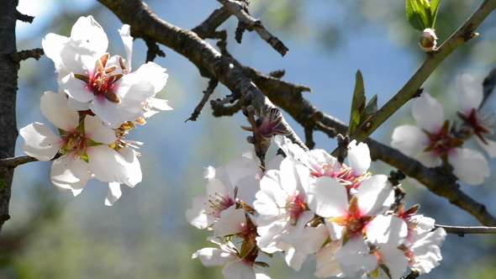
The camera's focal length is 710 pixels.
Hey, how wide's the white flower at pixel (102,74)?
around 4.3 cm
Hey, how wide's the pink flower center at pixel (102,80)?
around 1.5 cm
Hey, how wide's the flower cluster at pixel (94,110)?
around 4.5 cm
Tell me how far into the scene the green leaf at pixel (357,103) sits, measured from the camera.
around 24.9 cm
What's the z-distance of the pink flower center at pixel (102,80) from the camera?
around 25.0 cm
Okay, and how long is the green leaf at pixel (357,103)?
around 2.3 cm
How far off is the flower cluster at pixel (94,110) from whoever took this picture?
around 23.8 cm
